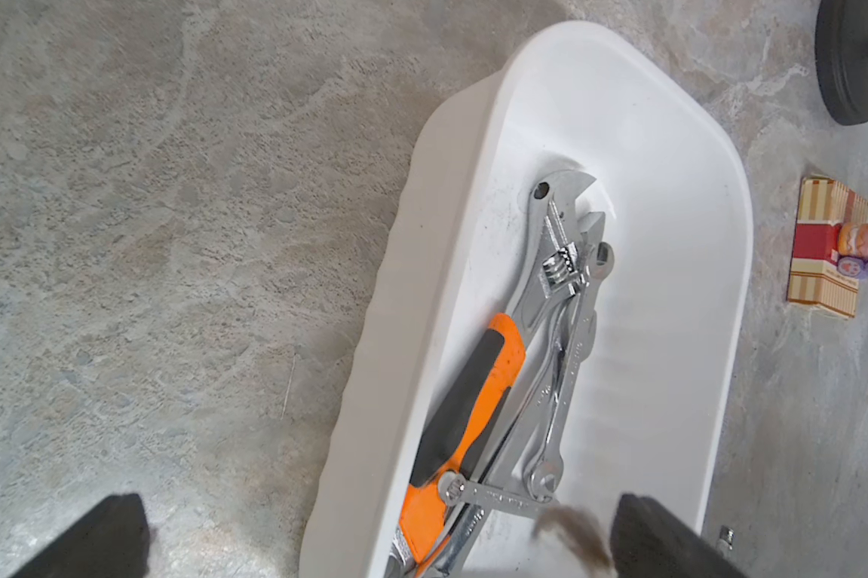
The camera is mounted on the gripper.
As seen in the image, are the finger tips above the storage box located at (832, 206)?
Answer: No
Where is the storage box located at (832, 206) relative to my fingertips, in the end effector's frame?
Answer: Right: 325 mm / down: 67 mm / forward: 269 mm
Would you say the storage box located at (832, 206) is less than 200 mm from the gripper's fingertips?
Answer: No
